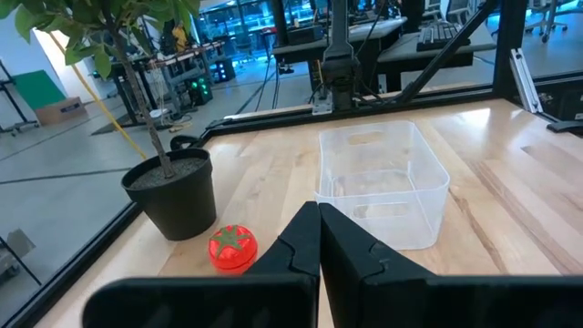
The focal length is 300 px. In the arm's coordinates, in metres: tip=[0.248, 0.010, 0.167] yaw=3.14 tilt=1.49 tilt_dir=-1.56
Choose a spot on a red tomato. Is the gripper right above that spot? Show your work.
Red tomato: pixel (231, 241)
Spot straight below the gripper: below the picture
Error right in the picture: about -0.104 m
Error up in the picture: about 0.171 m
Picture right, in the arm's axes = (cos(yaw), sin(yaw)) = (cos(3.14), sin(3.14)) = (-1.000, 0.002)
Picture up, in the arm's axes = (-sin(yaw), cos(yaw)) = (-0.002, -1.000)
Move = error right * picture right + error up * picture up = -0.104 * (-1.000, 0.002) + 0.171 * (-0.002, -1.000) = (0.104, -0.171) m
New position = tip + move = (0.248, 0.010) + (0.104, -0.171) = (0.352, -0.161) m
Distance to move = sqrt(0.104^2 + (-0.171)^2) = 0.200 m
Lined up (within 0.02 m)? 0.200 >= 0.02, so no
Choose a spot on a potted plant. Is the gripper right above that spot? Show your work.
Potted plant: pixel (167, 183)
Spot straight below the gripper: below the picture
Error right in the picture: about -0.180 m
Error up in the picture: about 0.224 m
Picture right, in the arm's axes = (cos(yaw), sin(yaw)) = (cos(3.14), sin(3.14)) = (-1.000, 0.002)
Picture up, in the arm's axes = (-sin(yaw), cos(yaw)) = (-0.002, -1.000)
Move = error right * picture right + error up * picture up = -0.180 * (-1.000, 0.002) + 0.224 * (-0.002, -1.000) = (0.180, -0.224) m
New position = tip + move = (0.248, 0.010) + (0.180, -0.224) = (0.428, -0.214) m
Distance to move = sqrt(0.180^2 + (-0.224)^2) = 0.287 m
Lined up (within 0.02 m)? 0.287 >= 0.02, so no
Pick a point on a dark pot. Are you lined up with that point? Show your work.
Dark pot: pixel (177, 203)
Spot straight below the gripper: below the picture
Error right in the picture: about -0.181 m
Error up in the picture: about 0.231 m
Picture right, in the arm's axes = (cos(yaw), sin(yaw)) = (cos(3.14), sin(3.14)) = (-1.000, 0.002)
Picture up, in the arm's axes = (-sin(yaw), cos(yaw)) = (-0.002, -1.000)
Move = error right * picture right + error up * picture up = -0.181 * (-1.000, 0.002) + 0.231 * (-0.002, -1.000) = (0.181, -0.231) m
New position = tip + move = (0.248, 0.010) + (0.181, -0.231) = (0.429, -0.221) m
Distance to move = sqrt(0.181^2 + (-0.231)^2) = 0.293 m
Lined up (within 0.02 m)? 0.293 >= 0.02, so no
